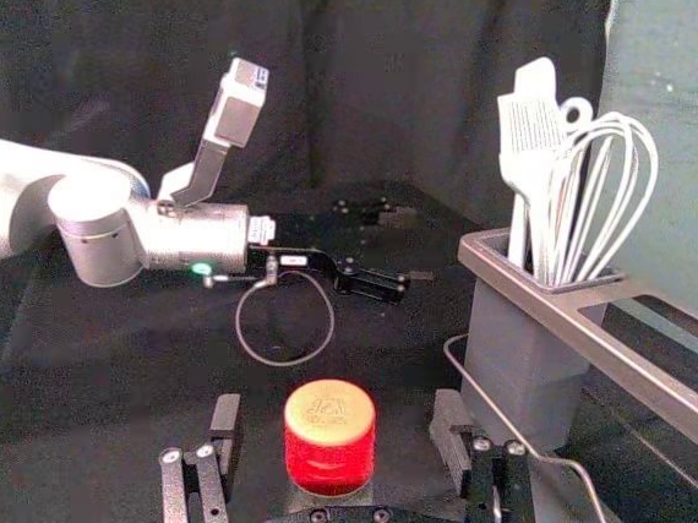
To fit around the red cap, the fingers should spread 29 millimeters.
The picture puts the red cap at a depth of 144 millimeters.
